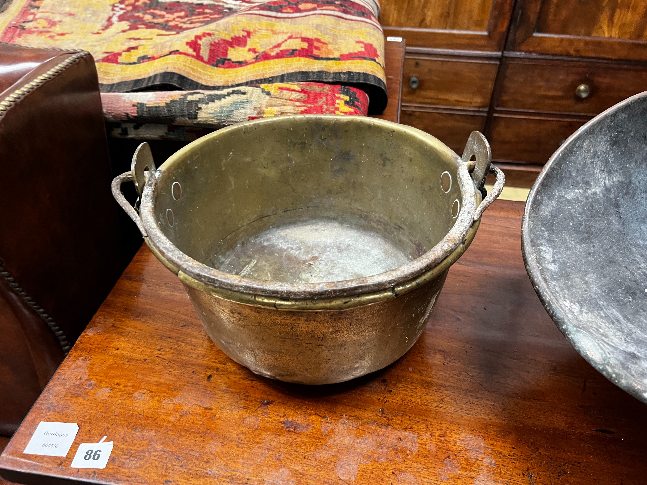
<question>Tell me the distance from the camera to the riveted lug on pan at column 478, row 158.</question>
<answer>About 55.5 centimeters</answer>
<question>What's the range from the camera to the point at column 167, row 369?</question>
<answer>About 57.4 centimeters</answer>
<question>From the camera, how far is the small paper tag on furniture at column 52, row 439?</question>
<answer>About 51.8 centimeters</answer>
